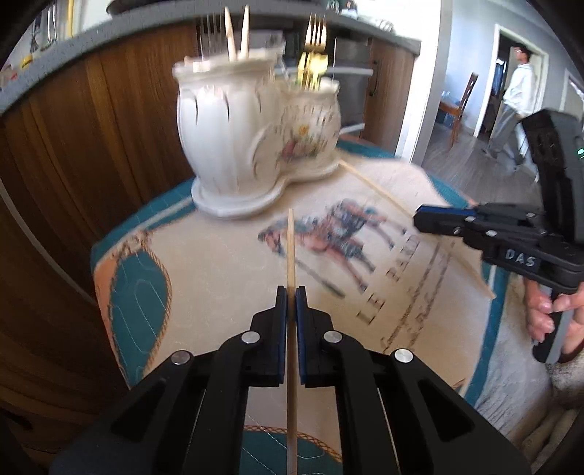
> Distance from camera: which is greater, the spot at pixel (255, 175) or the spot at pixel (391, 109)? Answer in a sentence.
As for the spot at pixel (255, 175) and the spot at pixel (391, 109), the farther away is the spot at pixel (391, 109).
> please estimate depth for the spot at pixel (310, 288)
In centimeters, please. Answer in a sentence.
The camera is separated from the spot at pixel (310, 288) by 17.8 cm.
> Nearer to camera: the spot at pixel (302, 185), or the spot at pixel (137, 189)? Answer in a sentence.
The spot at pixel (302, 185) and the spot at pixel (137, 189) differ in depth, and the closer of them is the spot at pixel (302, 185).
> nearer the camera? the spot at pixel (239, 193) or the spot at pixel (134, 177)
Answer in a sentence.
Comparing the spot at pixel (239, 193) with the spot at pixel (134, 177), the nearer to the camera is the spot at pixel (239, 193).
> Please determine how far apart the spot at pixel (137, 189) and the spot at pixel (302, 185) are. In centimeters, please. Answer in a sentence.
The spot at pixel (137, 189) and the spot at pixel (302, 185) are 36.4 cm apart.
